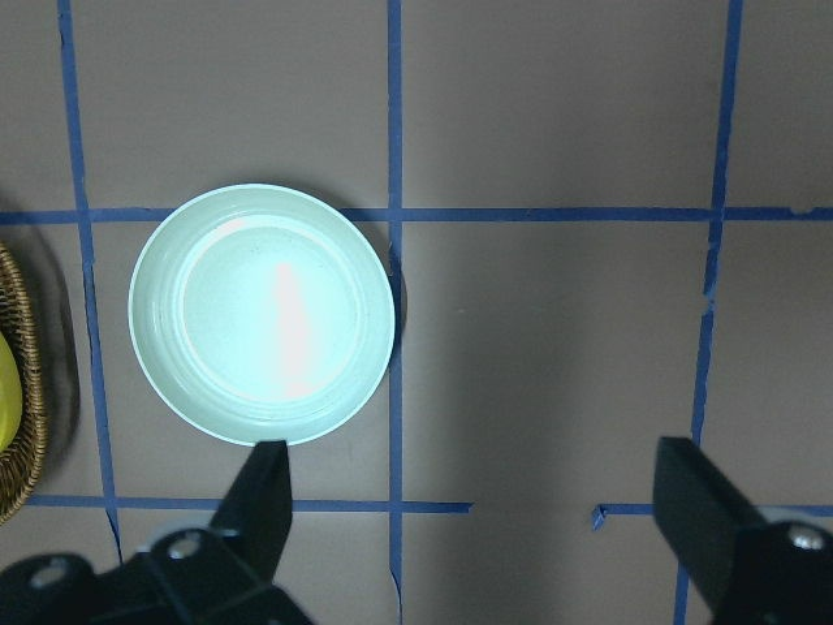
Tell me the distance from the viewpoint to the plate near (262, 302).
Around 18.4 inches
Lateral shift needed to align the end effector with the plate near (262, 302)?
Left: 5.7 inches
